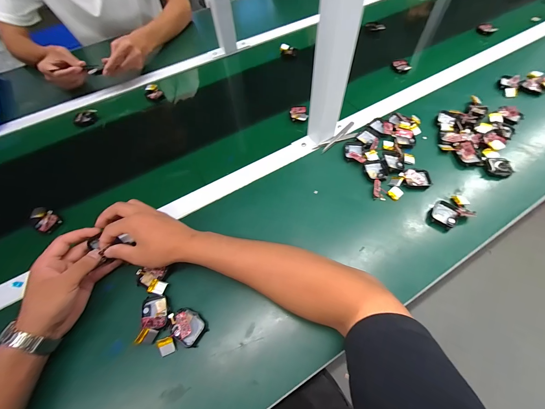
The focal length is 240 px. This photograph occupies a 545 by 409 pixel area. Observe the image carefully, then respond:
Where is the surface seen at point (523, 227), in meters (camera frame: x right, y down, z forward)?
(1.197, 0.112, 1.139)

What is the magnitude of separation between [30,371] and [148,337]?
130 millimetres

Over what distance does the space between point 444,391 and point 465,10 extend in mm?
2559

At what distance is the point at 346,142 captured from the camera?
47.2 centimetres

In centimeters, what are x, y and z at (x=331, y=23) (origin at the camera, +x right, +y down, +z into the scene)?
(7.6, -23.2, 30.5)

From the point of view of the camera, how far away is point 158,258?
31.9 centimetres

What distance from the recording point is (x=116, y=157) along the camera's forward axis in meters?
0.687

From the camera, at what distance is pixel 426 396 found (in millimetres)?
171

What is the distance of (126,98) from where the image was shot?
2.253ft

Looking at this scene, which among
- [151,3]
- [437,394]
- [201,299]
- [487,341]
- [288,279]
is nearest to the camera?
[437,394]

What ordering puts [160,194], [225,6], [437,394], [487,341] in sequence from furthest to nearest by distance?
[487,341]
[225,6]
[160,194]
[437,394]

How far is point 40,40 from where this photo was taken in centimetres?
71.4

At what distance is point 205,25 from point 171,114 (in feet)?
1.220

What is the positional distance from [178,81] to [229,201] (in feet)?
2.651

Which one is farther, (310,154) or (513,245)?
(513,245)

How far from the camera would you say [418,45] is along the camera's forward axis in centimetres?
108.9

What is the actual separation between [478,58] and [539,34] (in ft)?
0.650

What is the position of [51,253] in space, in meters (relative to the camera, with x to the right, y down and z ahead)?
(-0.293, 0.065, 0.316)

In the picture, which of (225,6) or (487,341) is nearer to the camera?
(225,6)

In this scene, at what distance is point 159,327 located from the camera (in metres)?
0.325

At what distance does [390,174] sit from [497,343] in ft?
3.175

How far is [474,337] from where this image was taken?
93.7cm

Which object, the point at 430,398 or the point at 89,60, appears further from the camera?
the point at 89,60
